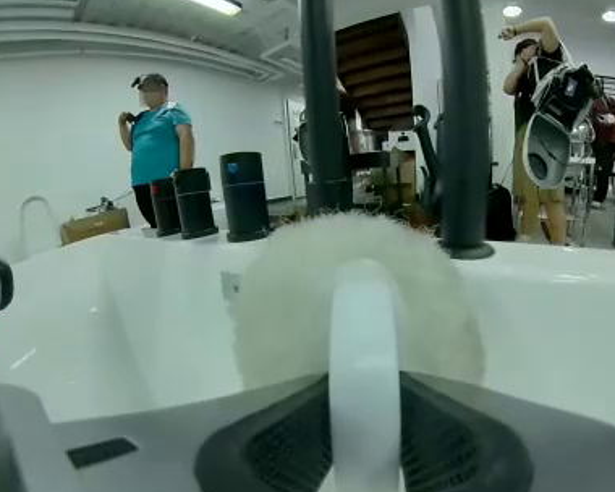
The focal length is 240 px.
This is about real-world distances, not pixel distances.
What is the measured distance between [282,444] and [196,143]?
3.776m

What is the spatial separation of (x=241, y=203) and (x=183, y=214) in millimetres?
111

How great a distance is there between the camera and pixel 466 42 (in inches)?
3.50

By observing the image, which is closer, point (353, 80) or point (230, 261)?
point (230, 261)

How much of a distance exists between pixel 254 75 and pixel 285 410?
4.621 m

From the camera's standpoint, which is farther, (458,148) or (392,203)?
(392,203)

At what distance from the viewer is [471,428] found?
0.194ft

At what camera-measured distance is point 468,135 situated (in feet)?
0.341

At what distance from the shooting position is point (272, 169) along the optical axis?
172.11 inches

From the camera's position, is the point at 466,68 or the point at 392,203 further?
the point at 392,203

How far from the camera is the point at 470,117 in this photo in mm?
101

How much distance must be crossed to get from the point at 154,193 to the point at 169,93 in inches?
135.13

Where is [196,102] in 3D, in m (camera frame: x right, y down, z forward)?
(-1.578, -1.902, 3.115)

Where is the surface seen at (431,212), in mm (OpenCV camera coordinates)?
(893, -251, 1634)

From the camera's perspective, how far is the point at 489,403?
0.201 feet

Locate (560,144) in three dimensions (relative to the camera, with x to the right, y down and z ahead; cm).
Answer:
(134.6, -59.2, 84.3)

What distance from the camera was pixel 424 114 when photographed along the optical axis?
1457 mm

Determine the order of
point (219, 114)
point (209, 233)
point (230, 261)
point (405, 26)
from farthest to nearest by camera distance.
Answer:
point (219, 114)
point (405, 26)
point (209, 233)
point (230, 261)

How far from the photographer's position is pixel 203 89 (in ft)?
10.317

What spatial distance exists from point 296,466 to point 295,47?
4245 mm

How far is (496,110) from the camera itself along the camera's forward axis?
5.491 feet

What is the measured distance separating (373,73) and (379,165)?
87.53 inches

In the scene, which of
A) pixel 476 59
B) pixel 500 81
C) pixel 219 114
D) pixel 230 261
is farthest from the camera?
pixel 219 114
